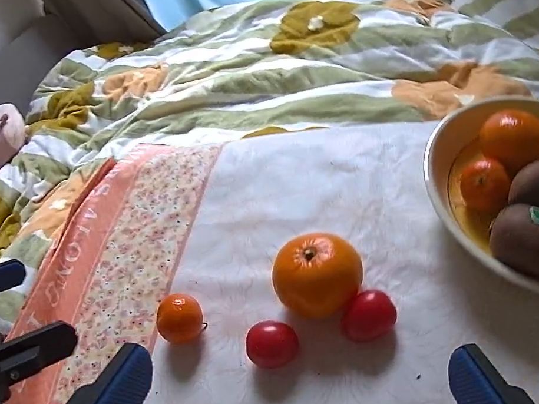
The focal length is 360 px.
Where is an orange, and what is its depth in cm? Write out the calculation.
Position in the image: (318, 270)
Edges: (272, 275), (362, 275)
Apparent span = 362 - 272 = 90 px
Actual span ≈ 5.6 cm
Distance from the camera = focal length * actual span / apparent span = 360 * 5.6 / 90 = 22.4 cm
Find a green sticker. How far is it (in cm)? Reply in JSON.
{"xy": [537, 214], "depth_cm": 18.0}
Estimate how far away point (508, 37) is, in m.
0.599
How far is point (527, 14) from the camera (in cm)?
66.3
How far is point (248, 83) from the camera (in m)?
0.769
